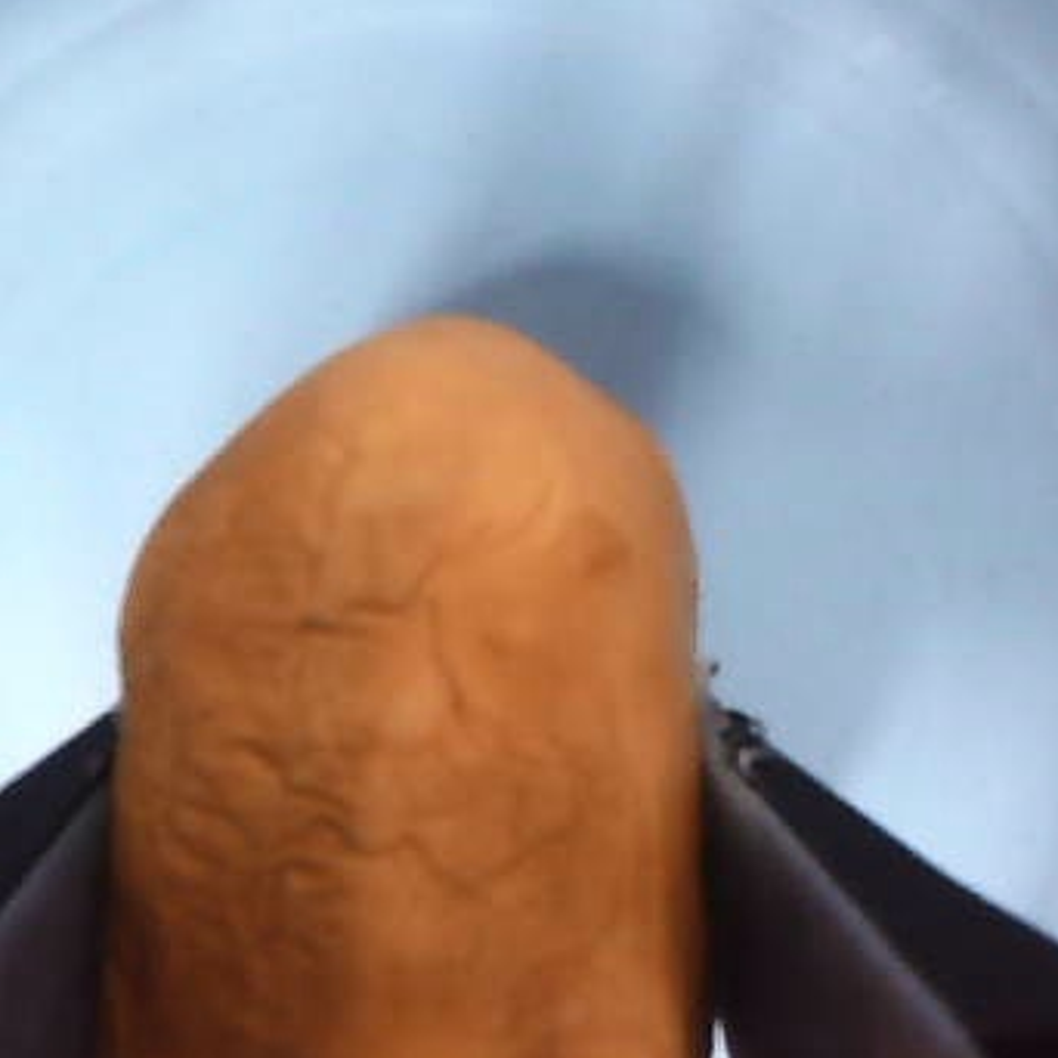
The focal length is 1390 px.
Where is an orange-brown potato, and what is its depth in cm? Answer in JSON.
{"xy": [409, 781], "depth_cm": 9.1}
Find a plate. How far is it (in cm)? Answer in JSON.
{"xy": [168, 69], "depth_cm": 15.3}
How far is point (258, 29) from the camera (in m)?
0.152
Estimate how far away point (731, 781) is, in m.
0.114
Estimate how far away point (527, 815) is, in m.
0.092
